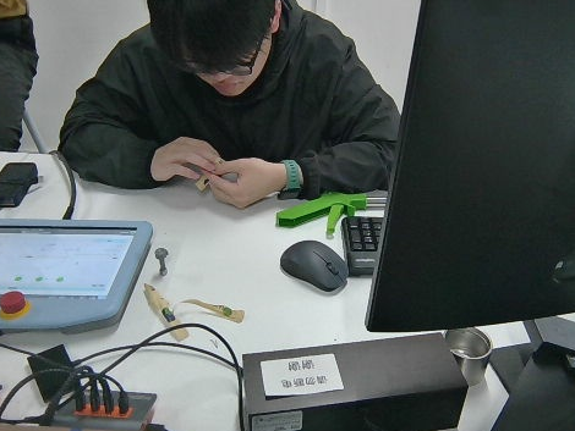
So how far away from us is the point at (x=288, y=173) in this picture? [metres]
0.961m
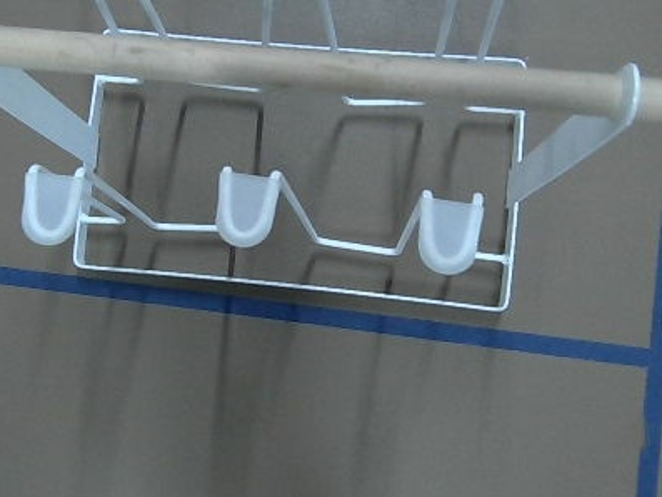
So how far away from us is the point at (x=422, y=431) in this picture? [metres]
0.405m
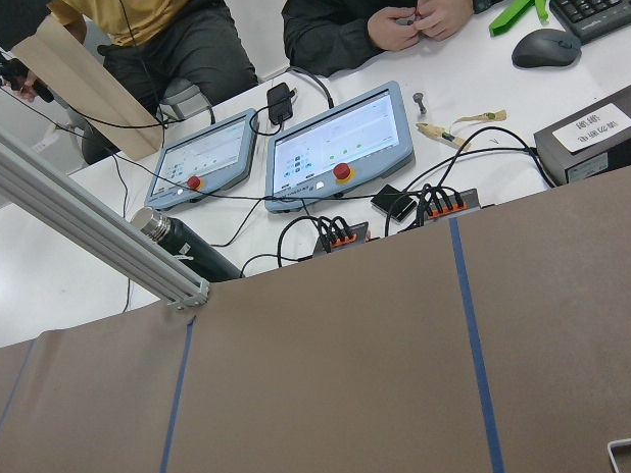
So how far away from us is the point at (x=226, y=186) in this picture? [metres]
1.025m
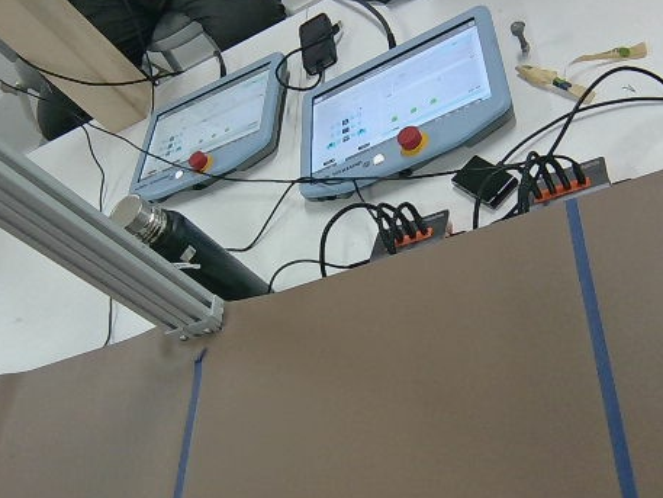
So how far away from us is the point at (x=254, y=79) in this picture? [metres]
1.123m
